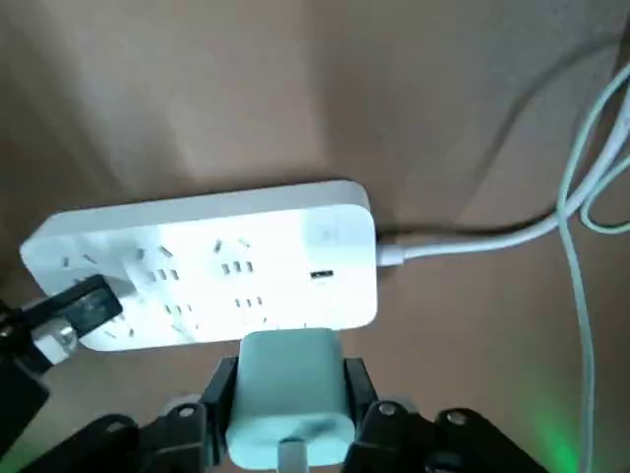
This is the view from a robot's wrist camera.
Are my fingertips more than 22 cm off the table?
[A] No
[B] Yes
[A]
